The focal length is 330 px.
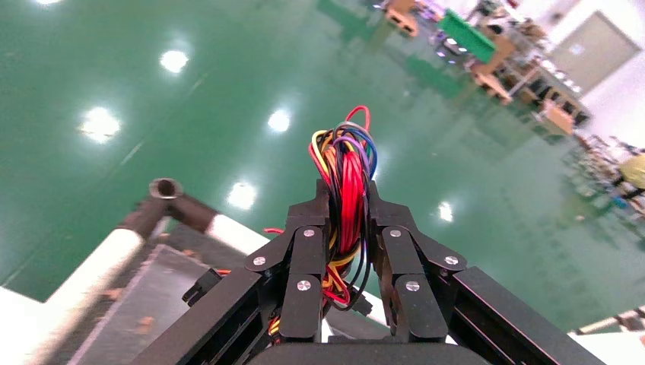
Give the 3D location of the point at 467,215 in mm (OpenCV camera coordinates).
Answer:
(1087, 223, 2522)

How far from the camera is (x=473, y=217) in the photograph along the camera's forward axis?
100.54 inches

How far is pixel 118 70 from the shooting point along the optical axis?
1.61m

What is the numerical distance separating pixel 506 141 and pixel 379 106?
2.10m

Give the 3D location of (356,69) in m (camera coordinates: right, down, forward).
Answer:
(0.297, -1.100, 3.117)

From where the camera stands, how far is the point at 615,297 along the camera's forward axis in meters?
2.89

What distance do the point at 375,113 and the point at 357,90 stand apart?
0.27 metres

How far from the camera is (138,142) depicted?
1.42 m

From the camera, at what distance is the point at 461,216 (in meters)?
2.48

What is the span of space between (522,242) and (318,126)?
1.93 metres

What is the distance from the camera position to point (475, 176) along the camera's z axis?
3014 mm

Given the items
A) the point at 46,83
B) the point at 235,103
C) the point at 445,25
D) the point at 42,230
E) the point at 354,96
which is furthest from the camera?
the point at 445,25

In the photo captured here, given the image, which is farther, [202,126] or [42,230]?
[202,126]

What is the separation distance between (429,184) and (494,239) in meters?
0.65

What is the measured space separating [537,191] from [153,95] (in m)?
3.70

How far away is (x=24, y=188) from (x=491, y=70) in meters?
6.42

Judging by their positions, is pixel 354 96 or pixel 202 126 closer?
pixel 202 126

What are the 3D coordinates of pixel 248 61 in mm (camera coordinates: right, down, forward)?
(-513, -835, 2219)

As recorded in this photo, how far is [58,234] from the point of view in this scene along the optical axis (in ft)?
3.49

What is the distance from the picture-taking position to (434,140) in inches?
120.44

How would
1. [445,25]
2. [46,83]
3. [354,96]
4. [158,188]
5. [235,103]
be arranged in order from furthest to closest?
[445,25]
[354,96]
[235,103]
[46,83]
[158,188]

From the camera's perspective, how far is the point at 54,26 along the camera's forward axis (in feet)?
5.16

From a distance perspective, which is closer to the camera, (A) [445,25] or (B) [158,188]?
(B) [158,188]
